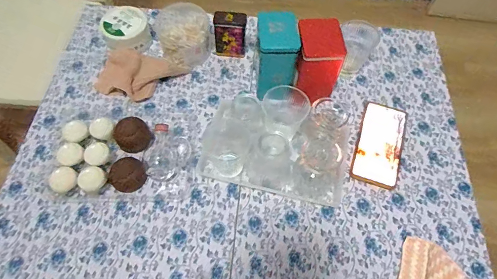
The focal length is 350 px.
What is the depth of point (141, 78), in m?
0.65
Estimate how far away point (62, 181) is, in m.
0.54
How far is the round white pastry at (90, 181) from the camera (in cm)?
55.7
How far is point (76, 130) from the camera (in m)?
0.58
